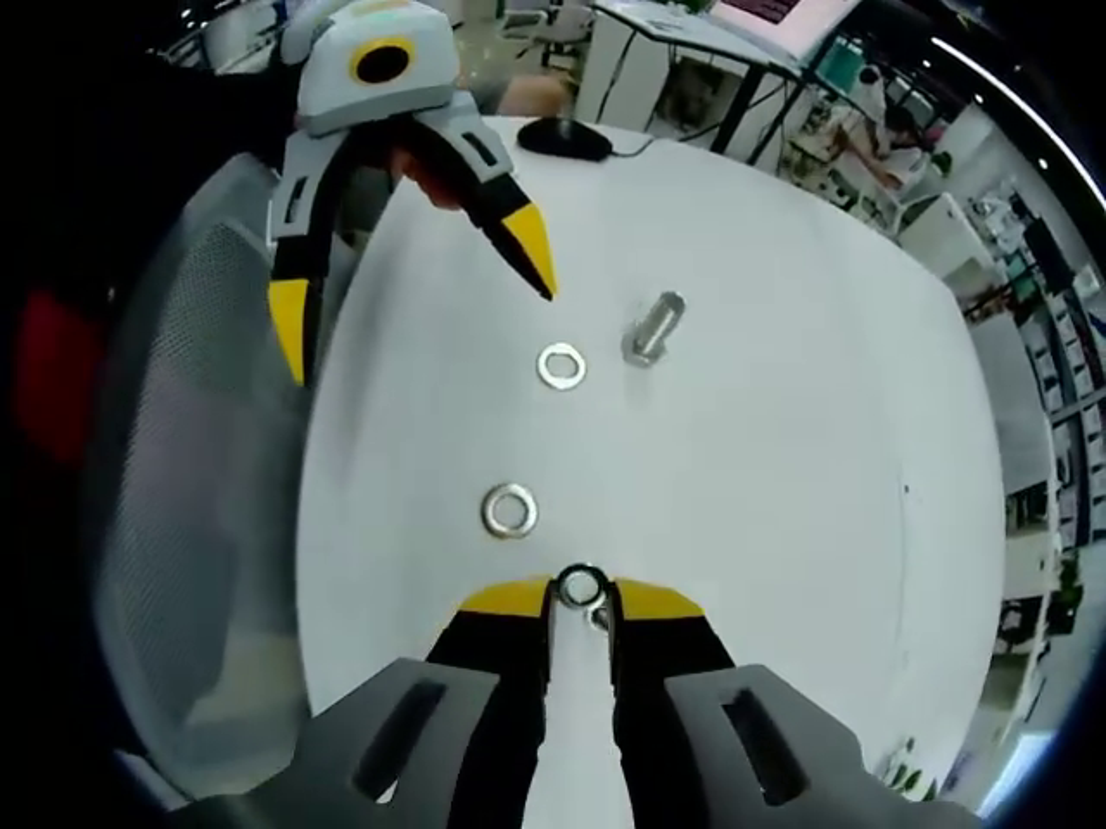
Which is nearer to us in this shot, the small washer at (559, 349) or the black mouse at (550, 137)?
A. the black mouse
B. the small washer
B
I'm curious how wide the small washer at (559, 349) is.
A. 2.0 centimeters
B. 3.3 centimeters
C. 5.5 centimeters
B
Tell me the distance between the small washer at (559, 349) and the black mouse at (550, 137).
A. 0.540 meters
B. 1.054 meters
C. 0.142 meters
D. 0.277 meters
D
